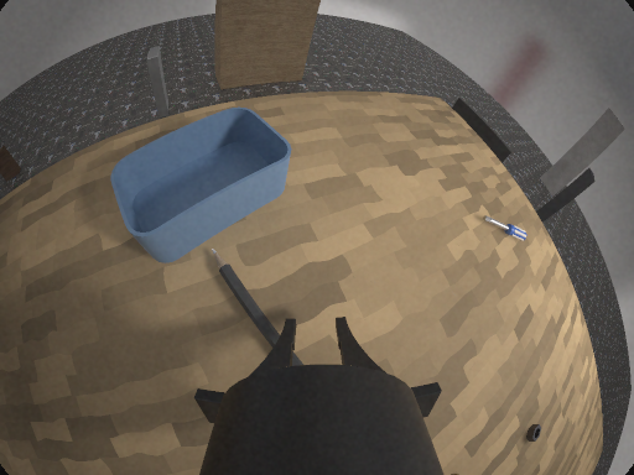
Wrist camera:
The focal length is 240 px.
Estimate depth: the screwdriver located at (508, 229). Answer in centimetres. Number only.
24.7
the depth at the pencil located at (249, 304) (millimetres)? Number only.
148
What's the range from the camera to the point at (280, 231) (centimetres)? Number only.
18.7
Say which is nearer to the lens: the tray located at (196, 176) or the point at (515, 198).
tray located at (196, 176)
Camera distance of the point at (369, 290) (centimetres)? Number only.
18.0
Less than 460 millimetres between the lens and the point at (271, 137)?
Yes.
